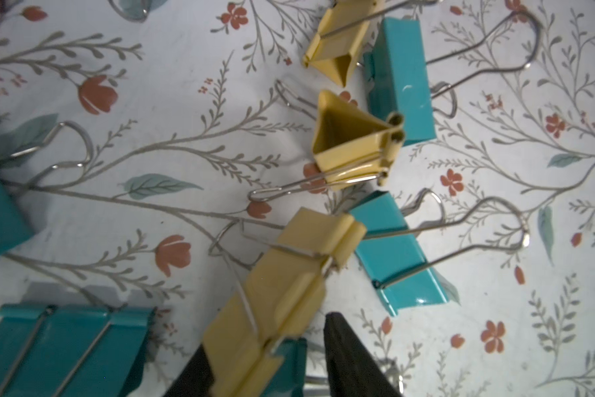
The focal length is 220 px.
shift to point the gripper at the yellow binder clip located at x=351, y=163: 30 mm to the right, 60 mm up.
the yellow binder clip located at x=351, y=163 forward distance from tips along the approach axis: 23 mm.
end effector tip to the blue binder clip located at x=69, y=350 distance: 74 mm.
